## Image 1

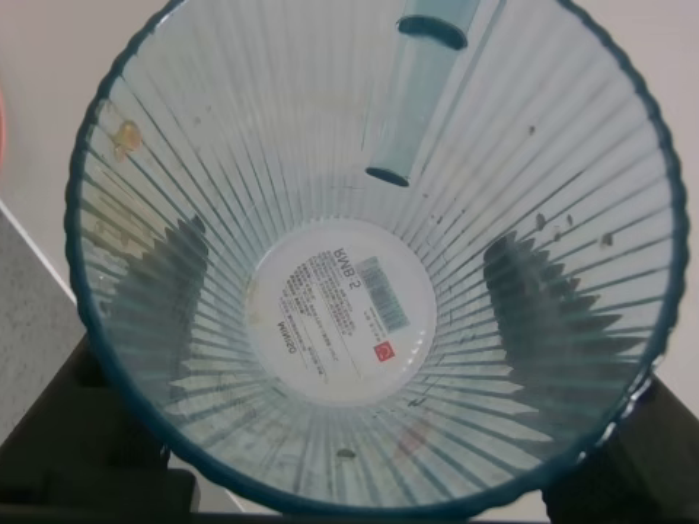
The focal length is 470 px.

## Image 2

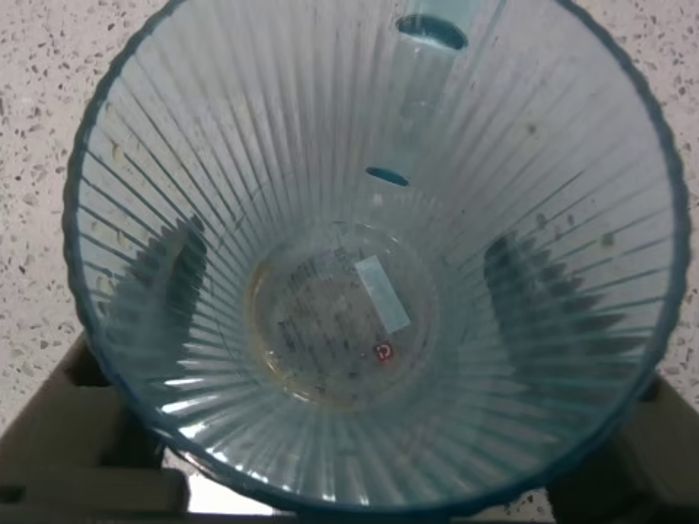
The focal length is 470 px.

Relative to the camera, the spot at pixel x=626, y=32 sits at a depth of 20.5 centimetres.
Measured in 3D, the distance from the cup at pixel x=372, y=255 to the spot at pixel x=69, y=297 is 11.1 centimetres.
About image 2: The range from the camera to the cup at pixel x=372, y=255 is 15.6 centimetres.
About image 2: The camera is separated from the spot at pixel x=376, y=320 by 15.3 centimetres.
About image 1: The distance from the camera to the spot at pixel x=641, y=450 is 7.4 centimetres.
